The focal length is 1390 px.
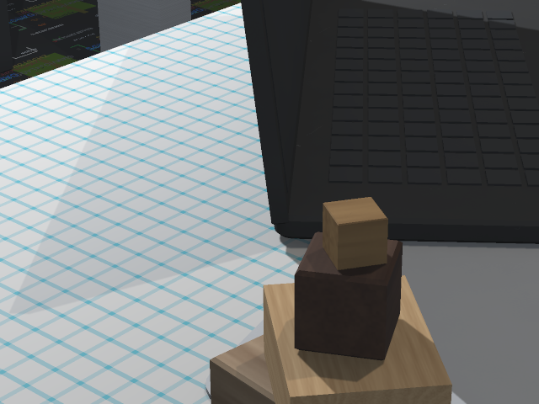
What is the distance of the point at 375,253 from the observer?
448 mm

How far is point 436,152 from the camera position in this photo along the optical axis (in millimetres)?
700

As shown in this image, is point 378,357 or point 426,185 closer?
point 378,357

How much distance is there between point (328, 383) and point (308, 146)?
279 millimetres

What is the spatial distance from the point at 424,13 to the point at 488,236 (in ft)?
0.98

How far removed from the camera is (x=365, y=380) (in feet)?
1.46

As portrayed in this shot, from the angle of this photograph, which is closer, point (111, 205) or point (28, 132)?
point (111, 205)

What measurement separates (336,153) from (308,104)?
69mm

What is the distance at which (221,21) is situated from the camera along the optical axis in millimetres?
930

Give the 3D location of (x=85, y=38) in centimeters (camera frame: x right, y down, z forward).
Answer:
(-39.8, -35.4, 300.4)

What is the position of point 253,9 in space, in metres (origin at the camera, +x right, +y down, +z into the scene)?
(-0.007, -0.082, 0.594)

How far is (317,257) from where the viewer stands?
1.494ft

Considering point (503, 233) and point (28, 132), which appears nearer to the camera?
point (503, 233)

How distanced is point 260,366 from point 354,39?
15.15 inches

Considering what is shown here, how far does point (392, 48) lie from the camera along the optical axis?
837mm

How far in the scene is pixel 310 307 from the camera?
45.2 cm

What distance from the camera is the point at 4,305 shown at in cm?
59.5
